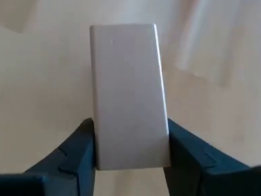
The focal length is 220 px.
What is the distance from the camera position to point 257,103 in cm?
15.5

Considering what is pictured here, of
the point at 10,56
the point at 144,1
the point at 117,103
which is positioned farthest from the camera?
the point at 144,1

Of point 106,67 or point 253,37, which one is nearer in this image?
point 106,67

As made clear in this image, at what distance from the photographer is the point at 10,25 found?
12.3 cm

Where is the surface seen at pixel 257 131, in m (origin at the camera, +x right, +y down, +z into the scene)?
(0.082, 0.021, 0.152)

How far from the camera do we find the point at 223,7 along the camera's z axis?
6.20 inches

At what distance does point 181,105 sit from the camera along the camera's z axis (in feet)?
0.468

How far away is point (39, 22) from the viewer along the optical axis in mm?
128

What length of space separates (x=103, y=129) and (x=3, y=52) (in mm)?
83

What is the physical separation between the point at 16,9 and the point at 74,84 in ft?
0.194

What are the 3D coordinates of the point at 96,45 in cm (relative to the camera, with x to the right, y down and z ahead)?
(-1.4, -2.2, 9.0)

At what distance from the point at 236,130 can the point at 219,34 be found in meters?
0.064

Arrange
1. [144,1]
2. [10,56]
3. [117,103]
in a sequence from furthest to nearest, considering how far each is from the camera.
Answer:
[144,1], [10,56], [117,103]

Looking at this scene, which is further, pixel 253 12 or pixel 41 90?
pixel 253 12

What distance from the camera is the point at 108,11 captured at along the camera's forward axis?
0.138 m

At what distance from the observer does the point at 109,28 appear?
9.2 centimetres

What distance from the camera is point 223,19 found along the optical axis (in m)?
0.156

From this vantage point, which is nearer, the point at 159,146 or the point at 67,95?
the point at 159,146

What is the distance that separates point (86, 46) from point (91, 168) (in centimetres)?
7.7

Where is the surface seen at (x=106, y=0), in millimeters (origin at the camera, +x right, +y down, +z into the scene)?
(-16, -63, 139)

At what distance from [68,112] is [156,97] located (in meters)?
0.060

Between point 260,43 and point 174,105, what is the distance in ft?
0.254

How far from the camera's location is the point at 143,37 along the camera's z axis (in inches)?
3.66
